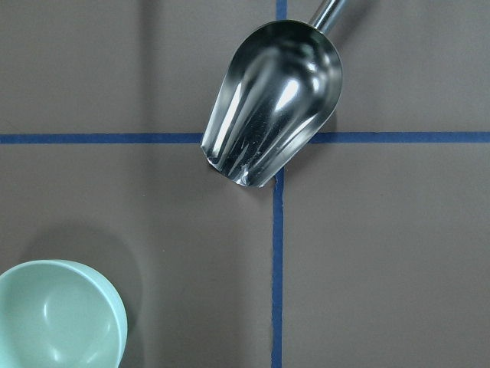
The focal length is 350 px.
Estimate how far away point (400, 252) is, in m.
0.328
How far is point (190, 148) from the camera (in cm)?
34.6
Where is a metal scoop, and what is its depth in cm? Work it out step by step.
Pixel: (272, 103)
Endpoints: (244, 185), (306, 24)
Apparent span = √((306 − 244)² + (185 − 24)²) = 173 px
Real span ≈ 14.6 cm
Depth = focal length × real span ÷ apparent span = 350 × 14.6 ÷ 173 = 29.5 cm
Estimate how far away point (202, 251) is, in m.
0.347
